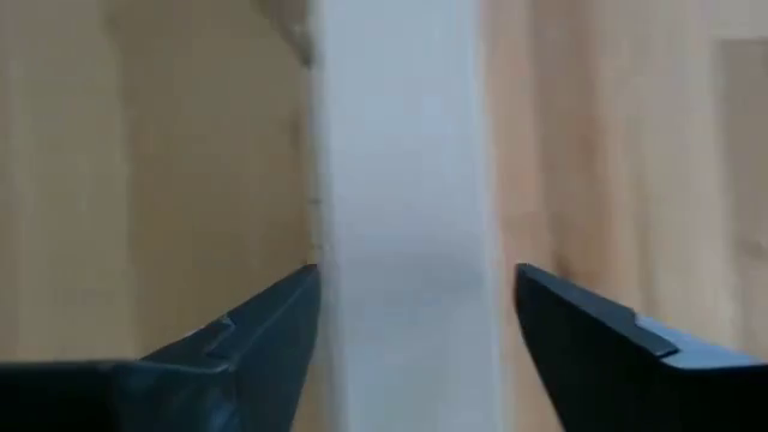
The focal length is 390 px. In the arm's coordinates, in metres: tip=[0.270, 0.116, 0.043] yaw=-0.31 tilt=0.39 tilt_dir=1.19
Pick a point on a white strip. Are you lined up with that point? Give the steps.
White strip: pixel (409, 245)
Where the gripper would land: (405, 265)
Offset right in the image ~ 0.002 m
Offset up in the image ~ 0.008 m
Image right, in the arm's axes = (cos(yaw), sin(yaw)) = (cos(-0.31), sin(-0.31)) = (0.952, -0.305)
Image up, in the arm's axes = (-sin(yaw), cos(yaw)) = (0.305, 0.952)
Move = offset right * image right + offset up * image up = 0.002 * (0.952, -0.305) + 0.008 * (0.305, 0.952) = (0.004, 0.007) m
Target = tip + move = (0.270, 0.116) + (0.004, 0.007) = (0.274, 0.123) m
Length of the move = sqrt(0.004**2 + 0.007**2) = 0.008 m
Lined up (within 0.02 m)? 0.008 < 0.02, so yes
